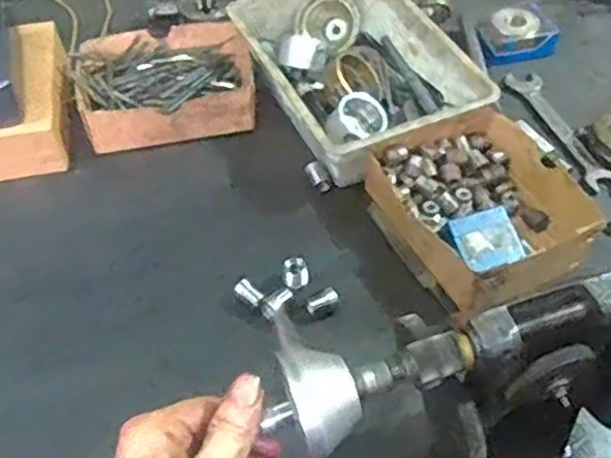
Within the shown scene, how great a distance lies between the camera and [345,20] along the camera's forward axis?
0.747 m

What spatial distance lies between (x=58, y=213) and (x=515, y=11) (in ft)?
1.717

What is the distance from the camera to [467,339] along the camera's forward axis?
0.351 meters

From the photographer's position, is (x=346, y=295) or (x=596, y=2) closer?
(x=346, y=295)

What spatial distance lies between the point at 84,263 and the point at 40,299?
49mm

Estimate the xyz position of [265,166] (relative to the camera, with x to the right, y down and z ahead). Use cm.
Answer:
(-4.1, -6.2, 69.8)

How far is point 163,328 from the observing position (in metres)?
0.579

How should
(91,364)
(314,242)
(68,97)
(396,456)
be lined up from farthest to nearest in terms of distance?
(68,97)
(314,242)
(91,364)
(396,456)

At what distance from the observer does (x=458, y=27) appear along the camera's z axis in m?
0.793

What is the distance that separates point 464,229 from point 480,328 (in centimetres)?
23.1

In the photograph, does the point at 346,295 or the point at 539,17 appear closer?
the point at 346,295

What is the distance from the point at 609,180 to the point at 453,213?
0.155 m

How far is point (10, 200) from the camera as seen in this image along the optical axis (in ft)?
2.096

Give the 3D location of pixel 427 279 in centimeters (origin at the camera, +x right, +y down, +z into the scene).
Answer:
(10.1, 4.2, 58.6)

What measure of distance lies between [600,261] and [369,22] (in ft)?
1.176

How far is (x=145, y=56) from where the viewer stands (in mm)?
717

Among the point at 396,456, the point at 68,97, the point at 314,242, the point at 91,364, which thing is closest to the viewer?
the point at 396,456

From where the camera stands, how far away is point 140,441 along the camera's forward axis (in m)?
0.308

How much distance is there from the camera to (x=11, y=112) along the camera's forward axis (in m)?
0.607

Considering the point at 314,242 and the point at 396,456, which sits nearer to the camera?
the point at 396,456

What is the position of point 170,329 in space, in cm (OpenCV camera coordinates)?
(-11.3, 8.4, 57.9)

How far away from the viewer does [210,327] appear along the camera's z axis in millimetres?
584

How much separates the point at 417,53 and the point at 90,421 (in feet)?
1.534
